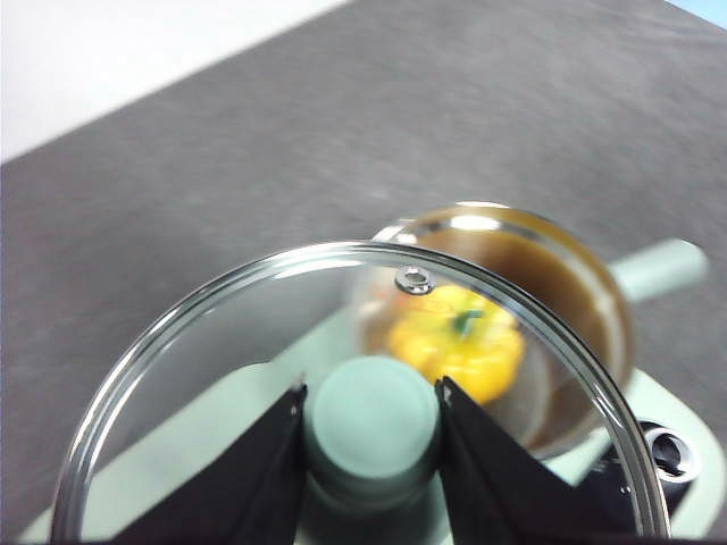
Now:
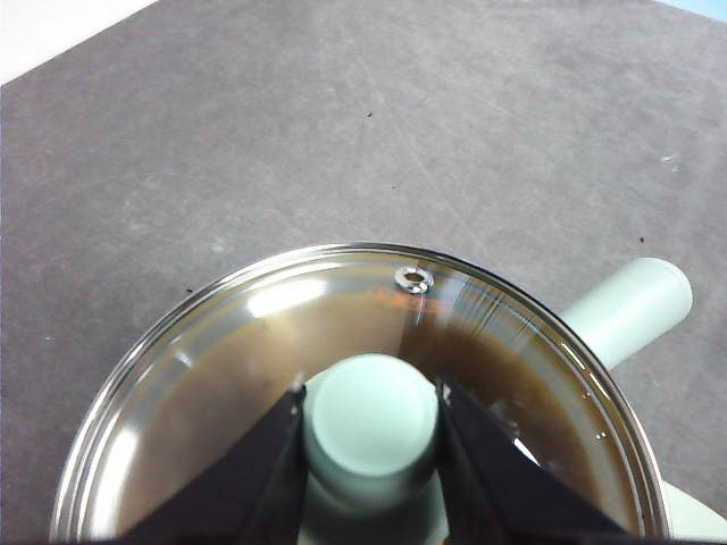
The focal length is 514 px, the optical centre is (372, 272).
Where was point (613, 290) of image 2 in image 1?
[656, 255]
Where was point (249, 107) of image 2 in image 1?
[413, 95]
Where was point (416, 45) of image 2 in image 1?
[550, 64]
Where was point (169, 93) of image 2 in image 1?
[356, 76]
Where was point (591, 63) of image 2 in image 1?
[696, 99]
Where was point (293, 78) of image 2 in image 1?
[448, 77]
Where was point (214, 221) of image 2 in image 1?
[380, 175]
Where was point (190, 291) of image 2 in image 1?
[361, 219]
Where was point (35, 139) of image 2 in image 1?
[262, 96]
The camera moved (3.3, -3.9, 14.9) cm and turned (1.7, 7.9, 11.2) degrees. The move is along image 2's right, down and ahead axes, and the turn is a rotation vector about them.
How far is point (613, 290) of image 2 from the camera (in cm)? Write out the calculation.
Same point in image 1: (656, 255)
Lens distortion: small
With the camera's turn undone = (656, 255) rotated by (-1.7, -7.9, -11.2) degrees = (563, 226)
Parallax in y = 226 - 290 = -64 px
Pixels from centre = 226 - 272 = -46 px
Depth = (focal length × move down - pixels from centre × move ahead) / parallax = (514 × (-3.9) - (-46) × 14.9) / (-64) = (-2004.6 - (-685.4)) / (-64) = -1319.2 / (-64) = 20.6 cm
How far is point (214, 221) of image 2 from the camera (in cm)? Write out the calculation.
Same point in image 1: (380, 175)
Lens distortion: small
With the camera's turn undone = (380, 175) rotated by (-1.7, -7.9, -11.2) degrees = (292, 197)
Parallax in x = 292 - 214 = 78 px
Pixels from centre = 292 - 372 = -80 px
Depth = (focal length × move right - pixels from centre × move ahead) / parallax = (514 × 3.3 - (-80) × 14.9) / 78 = (1696.2 - (-1192)) / 78 = 2888.2 / 78 = 37.0 cm
